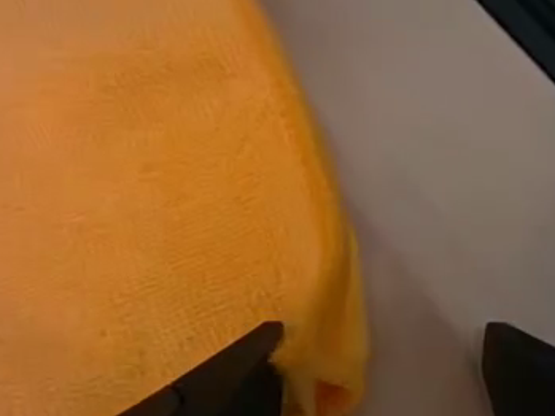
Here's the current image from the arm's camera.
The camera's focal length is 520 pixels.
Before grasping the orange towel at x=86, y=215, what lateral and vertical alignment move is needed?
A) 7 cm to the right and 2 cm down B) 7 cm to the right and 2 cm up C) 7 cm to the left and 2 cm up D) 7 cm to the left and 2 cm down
C
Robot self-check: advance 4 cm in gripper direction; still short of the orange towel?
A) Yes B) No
B
